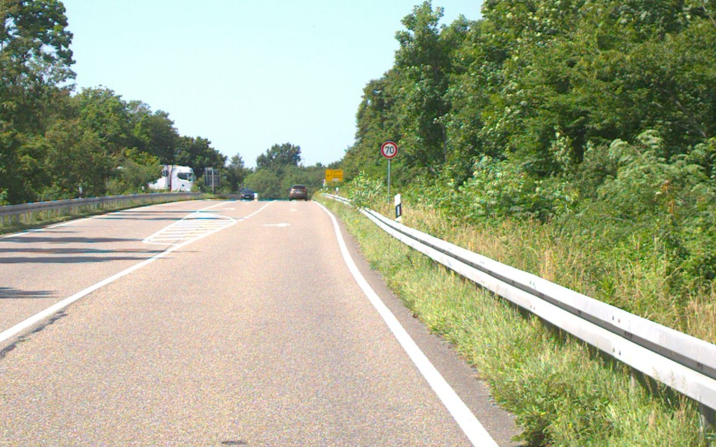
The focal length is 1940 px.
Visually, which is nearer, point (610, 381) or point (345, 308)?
point (610, 381)

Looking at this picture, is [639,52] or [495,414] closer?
[495,414]

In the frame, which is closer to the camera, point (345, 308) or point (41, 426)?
point (41, 426)

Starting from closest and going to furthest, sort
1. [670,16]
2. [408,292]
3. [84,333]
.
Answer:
[84,333], [408,292], [670,16]

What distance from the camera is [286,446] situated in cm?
1131

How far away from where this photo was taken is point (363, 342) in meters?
18.5

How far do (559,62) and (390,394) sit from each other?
36.8 meters

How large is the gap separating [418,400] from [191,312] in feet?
28.2

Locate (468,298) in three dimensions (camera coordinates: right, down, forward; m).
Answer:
(1.18, 0.79, 20.78)

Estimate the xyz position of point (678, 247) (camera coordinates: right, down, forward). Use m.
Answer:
(4.11, 0.30, 25.00)

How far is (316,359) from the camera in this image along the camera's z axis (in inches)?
656

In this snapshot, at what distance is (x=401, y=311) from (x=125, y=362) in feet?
21.8

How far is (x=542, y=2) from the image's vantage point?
209ft

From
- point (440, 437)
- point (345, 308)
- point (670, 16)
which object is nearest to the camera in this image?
point (440, 437)

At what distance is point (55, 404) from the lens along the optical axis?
43.3 ft

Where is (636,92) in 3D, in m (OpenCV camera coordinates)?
(6.59, -3.09, 46.10)

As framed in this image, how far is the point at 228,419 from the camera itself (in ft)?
41.3

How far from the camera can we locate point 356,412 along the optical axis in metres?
13.1

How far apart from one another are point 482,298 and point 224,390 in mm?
6741

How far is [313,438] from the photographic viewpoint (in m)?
11.7

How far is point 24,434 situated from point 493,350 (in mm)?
5321

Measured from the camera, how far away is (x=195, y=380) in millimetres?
14782

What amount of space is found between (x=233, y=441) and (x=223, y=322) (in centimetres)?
934
